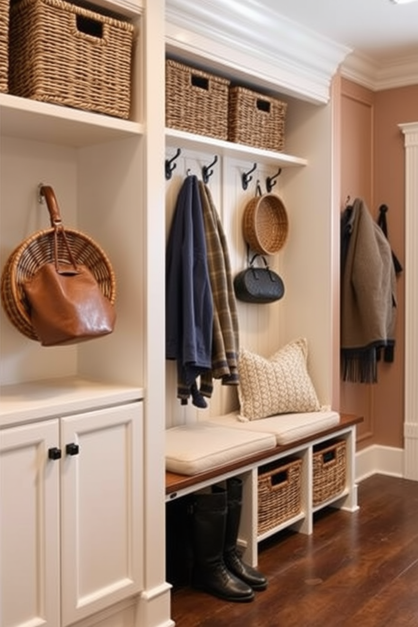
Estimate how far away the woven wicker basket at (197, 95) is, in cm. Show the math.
Edges: (167, 59), (226, 140)
True size ≈ 43.2 cm
Apparent size = √((226 - 167)² + (140 - 59)²) = 100 px
Focal length ≈ 700 px
Distance from the camera = focal length × true size / apparent size = 700 × 43.2 / 100 = 302.4 cm
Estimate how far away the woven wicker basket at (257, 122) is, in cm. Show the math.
Edges: (254, 91), (255, 148)
True size ≈ 27.7 cm
Apparent size = √((255 - 254)² + (148 - 91)²) = 57 px
Distance from the camera = focal length × true size / apparent size = 700 × 27.7 / 57 = 340.2 cm
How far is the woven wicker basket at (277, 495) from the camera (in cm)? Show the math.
Edges: (299, 458), (259, 534)
True size ≈ 39.4 cm
Apparent size = √((299 - 259)² + (534 - 458)²) = 86 px
Distance from the camera = focal length × true size / apparent size = 700 × 39.4 / 86 = 320.7 cm
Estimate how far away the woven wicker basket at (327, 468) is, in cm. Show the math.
Edges: (328, 441), (328, 501)
True size ≈ 30.3 cm
Apparent size = 501 - 441 = 60 px
Distance from the camera = focal length × true size / apparent size = 700 × 30.3 / 60 = 353.5 cm
